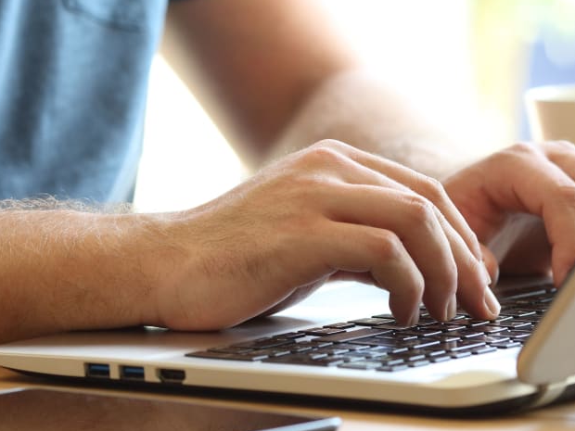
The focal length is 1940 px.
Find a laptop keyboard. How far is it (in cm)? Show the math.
Position in the image: (395, 338)
Endpoints: (186, 355), (543, 313)
Size in pixels = √((543 - 186)² + (355 - 313)²) = 359 px
Actual size ≈ 14.5 cm
Depth = focal length · actual size / size in pixels = 1940 · 14.5 / 359 = 78.4 cm
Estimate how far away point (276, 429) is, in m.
0.663
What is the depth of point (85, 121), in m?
1.340
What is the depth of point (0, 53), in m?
1.276
